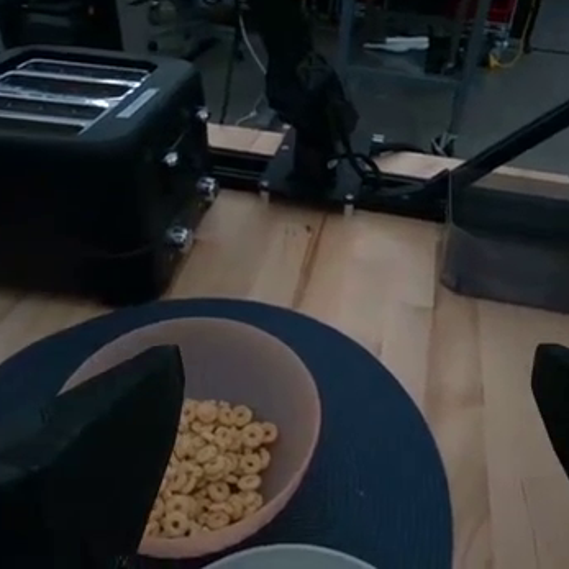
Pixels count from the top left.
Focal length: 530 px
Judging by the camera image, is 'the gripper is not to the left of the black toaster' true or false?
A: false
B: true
B
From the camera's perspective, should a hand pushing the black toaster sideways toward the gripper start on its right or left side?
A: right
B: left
B
